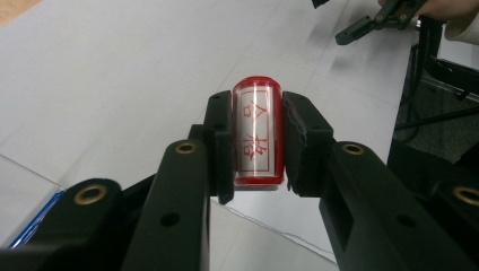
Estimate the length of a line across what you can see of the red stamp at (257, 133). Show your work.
Physical span ≈ 4.8 cm
Edges: (256, 76), (259, 187)
Apparent span = √((259 − 256)² + (187 − 76)²) = 111 px
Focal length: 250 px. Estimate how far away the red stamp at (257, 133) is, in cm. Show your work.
Depth = focal length × physical span / apparent span = 250 × 4.8 / 111 = 10.8 cm
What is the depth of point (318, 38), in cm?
34.2
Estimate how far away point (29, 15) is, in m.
0.333
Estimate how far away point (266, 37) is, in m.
0.336
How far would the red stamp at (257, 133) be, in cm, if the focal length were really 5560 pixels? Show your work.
Depth = focal length × physical span / apparent span = 5560 × 4.8 / 111 = 240.4 cm
